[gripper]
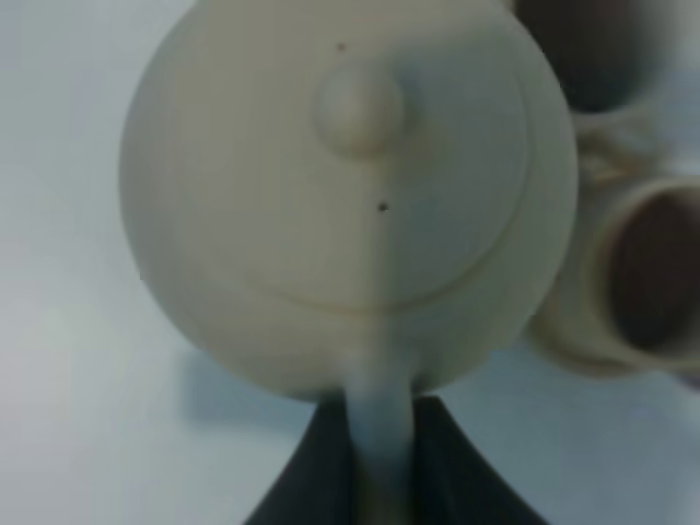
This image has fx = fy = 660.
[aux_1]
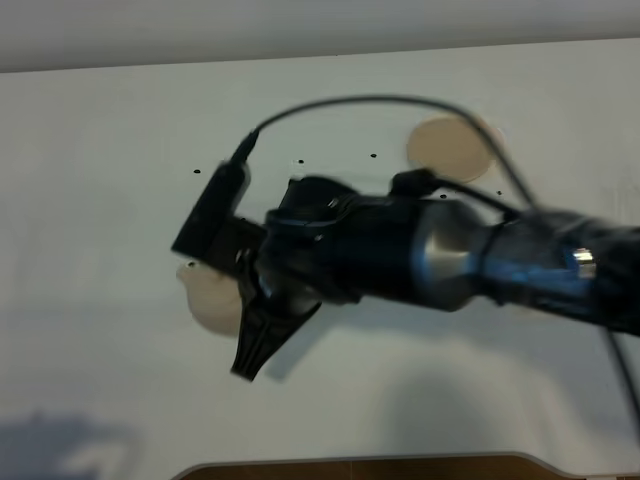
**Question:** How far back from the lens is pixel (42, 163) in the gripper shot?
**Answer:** Looks like 21.2 centimetres.

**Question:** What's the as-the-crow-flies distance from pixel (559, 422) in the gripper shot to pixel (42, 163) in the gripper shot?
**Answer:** ~19.6 centimetres

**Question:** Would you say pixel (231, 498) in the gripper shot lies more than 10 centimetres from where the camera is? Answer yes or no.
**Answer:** yes

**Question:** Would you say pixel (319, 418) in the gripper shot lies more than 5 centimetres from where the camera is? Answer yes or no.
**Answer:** yes

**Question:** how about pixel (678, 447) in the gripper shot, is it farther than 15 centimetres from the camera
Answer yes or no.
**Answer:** yes

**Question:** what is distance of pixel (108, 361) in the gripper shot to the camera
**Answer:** That's 21.7 centimetres.

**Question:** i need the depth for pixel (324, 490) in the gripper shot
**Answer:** Around 8.7 centimetres.

